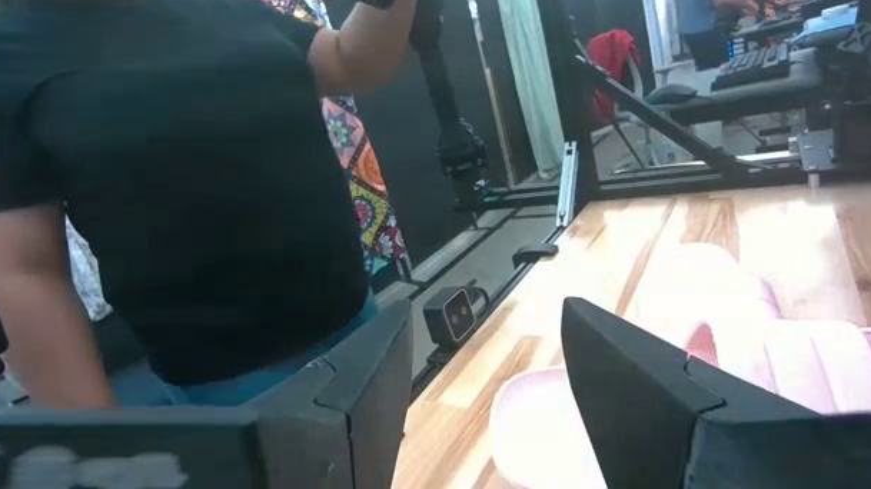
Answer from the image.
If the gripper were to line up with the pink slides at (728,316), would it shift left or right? right
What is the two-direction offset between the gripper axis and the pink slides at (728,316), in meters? right by 0.150 meters; down by 0.080 meters
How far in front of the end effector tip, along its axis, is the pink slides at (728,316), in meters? about 0.132 meters
